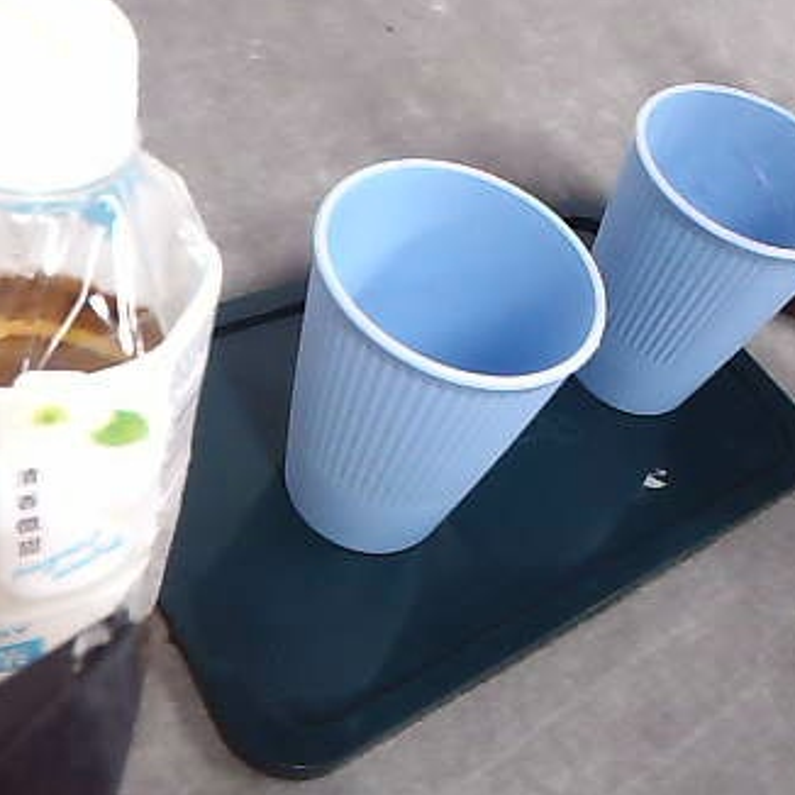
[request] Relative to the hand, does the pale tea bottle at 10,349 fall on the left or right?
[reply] left
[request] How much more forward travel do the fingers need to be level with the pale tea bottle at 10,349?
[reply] approximately 5.4 cm
